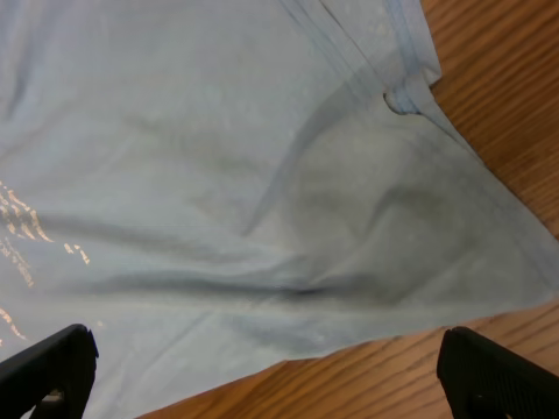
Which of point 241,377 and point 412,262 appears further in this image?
point 241,377

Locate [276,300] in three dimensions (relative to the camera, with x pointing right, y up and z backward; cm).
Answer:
(-0.2, -6.2, -25.7)

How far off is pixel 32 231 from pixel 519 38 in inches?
13.84

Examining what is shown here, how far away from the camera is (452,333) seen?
92 millimetres

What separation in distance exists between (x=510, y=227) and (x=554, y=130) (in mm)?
52

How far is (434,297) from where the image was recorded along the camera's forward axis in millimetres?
228

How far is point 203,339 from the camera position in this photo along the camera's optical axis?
28.5 centimetres

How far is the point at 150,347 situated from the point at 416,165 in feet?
0.799

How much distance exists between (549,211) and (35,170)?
337mm

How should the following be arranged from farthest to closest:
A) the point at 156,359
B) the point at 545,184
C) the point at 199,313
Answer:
1. the point at 156,359
2. the point at 199,313
3. the point at 545,184

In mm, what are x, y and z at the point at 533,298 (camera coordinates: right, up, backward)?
(141, -49, -213)

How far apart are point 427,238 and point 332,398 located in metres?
0.137

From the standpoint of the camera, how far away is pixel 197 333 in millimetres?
285

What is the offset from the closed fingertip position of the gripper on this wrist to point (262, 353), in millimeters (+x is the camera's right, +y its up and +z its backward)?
(-9, -70, -179)

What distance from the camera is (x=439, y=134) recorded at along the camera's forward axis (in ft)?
0.658

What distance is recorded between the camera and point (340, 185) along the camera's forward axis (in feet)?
0.730

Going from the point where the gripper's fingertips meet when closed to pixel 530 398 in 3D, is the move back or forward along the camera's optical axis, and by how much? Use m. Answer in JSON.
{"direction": "back", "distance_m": 0.029}

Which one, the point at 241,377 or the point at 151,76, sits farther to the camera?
the point at 241,377

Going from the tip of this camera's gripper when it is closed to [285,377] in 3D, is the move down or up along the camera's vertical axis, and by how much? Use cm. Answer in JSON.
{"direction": "down", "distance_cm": 8.8}

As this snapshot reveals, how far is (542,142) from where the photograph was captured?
0.190 metres

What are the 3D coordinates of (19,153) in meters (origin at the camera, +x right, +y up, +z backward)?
(-0.199, 0.043, -0.279)

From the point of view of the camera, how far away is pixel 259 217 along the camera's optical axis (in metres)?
0.242

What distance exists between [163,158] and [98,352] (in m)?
0.191

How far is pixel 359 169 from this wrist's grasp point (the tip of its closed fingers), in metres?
0.143

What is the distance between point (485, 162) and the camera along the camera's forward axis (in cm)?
19.9

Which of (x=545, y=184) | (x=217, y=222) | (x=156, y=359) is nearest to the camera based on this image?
(x=545, y=184)

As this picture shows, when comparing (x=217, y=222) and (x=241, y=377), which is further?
(x=241, y=377)
